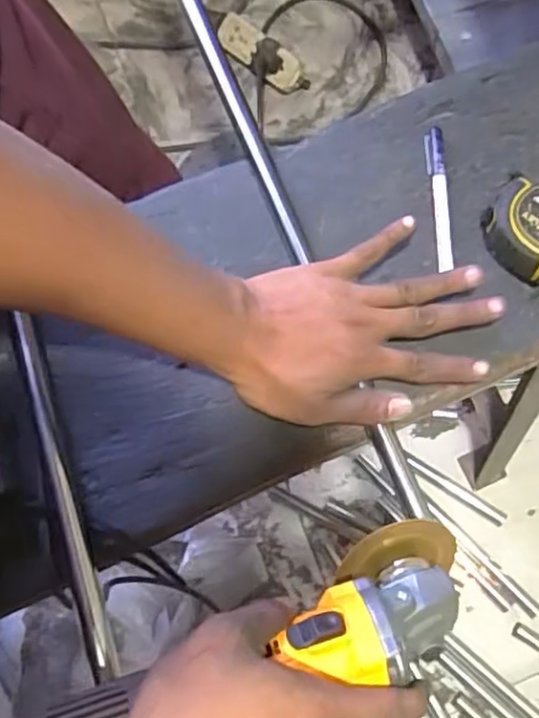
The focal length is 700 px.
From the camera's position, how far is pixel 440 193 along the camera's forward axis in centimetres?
55.3

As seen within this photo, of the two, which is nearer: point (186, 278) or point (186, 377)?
point (186, 278)

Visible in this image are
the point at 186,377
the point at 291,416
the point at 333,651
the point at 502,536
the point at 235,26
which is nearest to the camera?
the point at 333,651

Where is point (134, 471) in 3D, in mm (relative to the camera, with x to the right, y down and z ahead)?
(-95, 83, 528)

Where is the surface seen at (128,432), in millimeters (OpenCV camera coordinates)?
(-100, 55, 536)

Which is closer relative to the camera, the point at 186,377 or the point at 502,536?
the point at 186,377

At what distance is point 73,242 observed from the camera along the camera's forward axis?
0.382m

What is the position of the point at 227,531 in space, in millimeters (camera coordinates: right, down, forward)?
(-48, 221, 893)

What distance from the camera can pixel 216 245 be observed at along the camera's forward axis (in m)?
0.561

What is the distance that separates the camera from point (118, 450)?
1.751ft

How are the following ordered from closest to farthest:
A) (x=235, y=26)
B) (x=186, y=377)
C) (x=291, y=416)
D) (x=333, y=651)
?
(x=333, y=651) → (x=291, y=416) → (x=186, y=377) → (x=235, y=26)

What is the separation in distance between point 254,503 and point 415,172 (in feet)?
1.636

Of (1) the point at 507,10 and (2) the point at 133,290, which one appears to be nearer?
(2) the point at 133,290

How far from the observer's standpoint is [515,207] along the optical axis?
49.5 centimetres

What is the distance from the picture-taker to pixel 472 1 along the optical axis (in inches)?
34.82

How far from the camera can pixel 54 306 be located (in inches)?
16.06

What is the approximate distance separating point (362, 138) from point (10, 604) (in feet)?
1.447

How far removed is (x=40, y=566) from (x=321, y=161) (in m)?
0.372

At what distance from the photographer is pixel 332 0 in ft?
3.584

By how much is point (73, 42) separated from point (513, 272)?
449 millimetres

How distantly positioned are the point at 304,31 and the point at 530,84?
596 mm

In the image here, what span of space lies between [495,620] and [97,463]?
21.81 inches

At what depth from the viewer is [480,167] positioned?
0.556 meters
